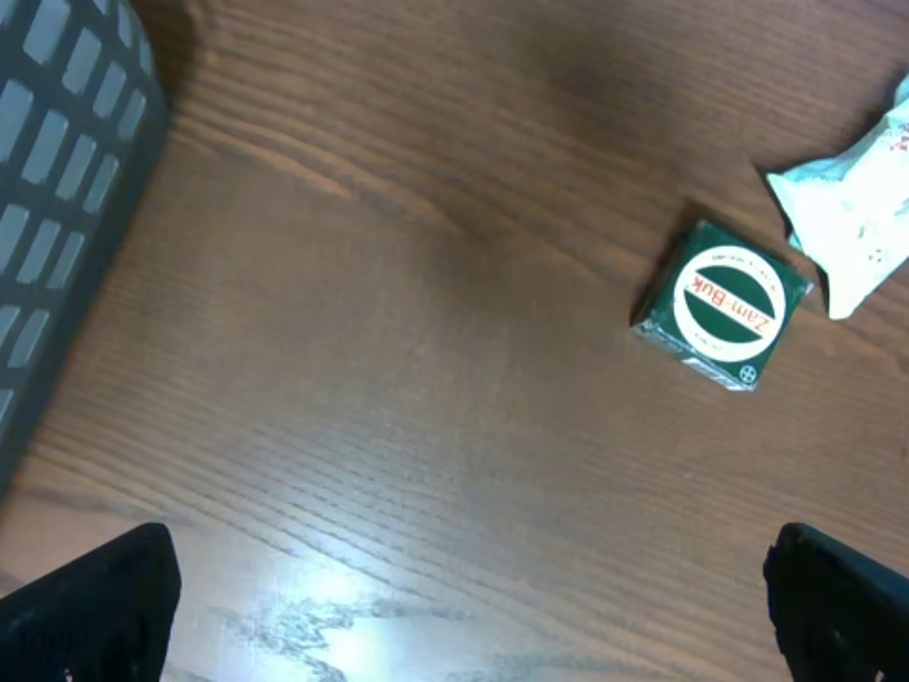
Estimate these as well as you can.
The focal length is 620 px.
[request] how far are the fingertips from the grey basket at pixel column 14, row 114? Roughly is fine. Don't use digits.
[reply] twenty-one centimetres
